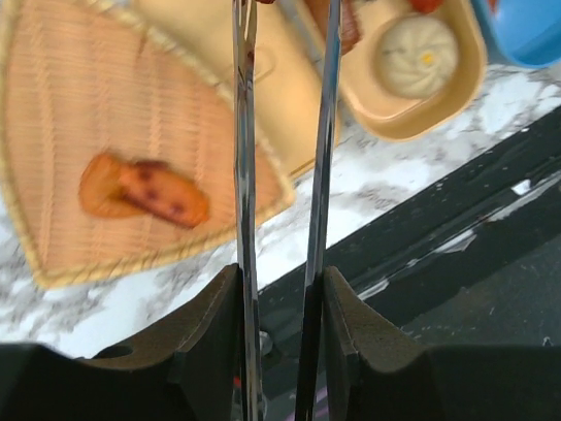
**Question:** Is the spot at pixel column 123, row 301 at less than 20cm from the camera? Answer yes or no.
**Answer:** no

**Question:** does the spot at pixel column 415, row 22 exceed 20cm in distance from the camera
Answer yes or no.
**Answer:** yes

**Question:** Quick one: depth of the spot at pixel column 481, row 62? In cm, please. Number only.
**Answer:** 28.7

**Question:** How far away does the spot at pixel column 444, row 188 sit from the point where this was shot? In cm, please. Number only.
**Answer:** 36.8

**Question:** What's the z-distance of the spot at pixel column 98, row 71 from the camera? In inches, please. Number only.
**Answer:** 11.9

